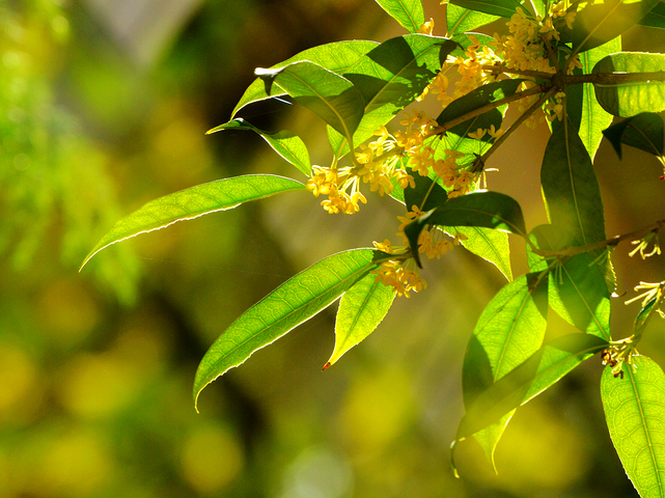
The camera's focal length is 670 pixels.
Looking at this picture, how long is the green leaf near 193,205 in centimeters?

10

